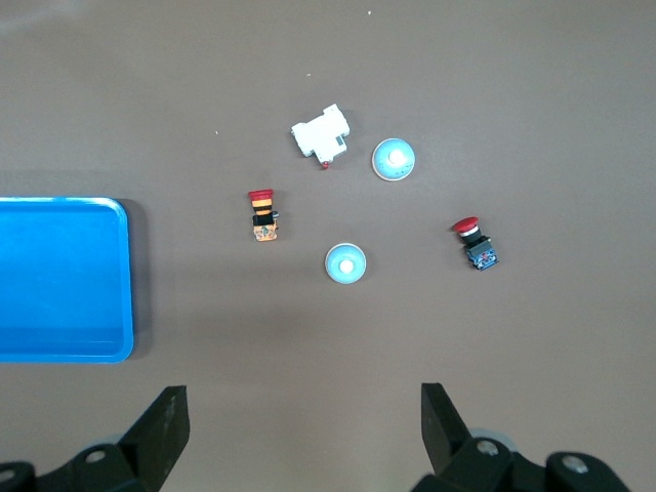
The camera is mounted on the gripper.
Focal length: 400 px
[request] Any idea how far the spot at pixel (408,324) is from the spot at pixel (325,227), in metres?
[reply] 0.206 m.
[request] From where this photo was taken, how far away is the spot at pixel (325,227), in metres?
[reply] 0.626 m.
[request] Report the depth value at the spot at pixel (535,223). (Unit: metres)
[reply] 0.617 m.
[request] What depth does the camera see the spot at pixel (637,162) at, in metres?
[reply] 0.603 m.
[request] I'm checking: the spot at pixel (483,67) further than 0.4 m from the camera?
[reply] Yes.
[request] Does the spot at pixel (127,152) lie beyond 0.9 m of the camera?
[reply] No.
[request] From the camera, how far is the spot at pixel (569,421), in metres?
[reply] 0.650 m.
